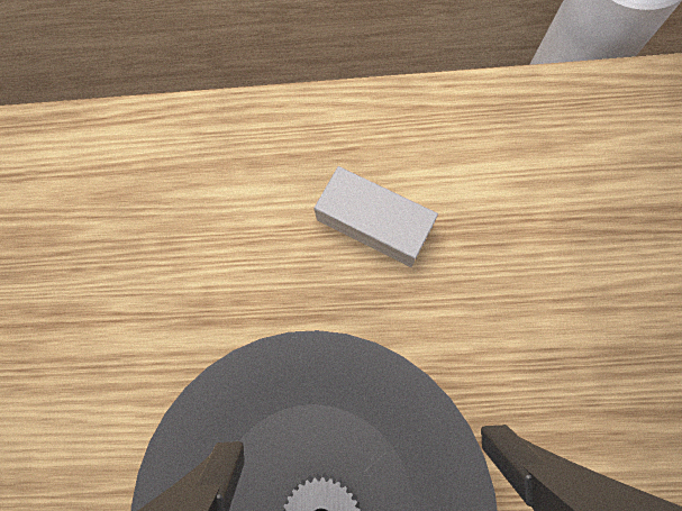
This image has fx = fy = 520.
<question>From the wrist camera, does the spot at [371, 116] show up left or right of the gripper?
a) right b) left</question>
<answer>a</answer>
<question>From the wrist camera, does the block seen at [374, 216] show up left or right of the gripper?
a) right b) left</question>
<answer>a</answer>
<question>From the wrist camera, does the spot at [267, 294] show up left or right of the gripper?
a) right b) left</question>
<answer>b</answer>
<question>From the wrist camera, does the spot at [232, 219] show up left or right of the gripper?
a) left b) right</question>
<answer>a</answer>
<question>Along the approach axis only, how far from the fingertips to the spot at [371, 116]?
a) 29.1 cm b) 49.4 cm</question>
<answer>a</answer>
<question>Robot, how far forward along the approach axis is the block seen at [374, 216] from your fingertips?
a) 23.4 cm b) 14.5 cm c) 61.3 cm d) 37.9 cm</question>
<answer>a</answer>
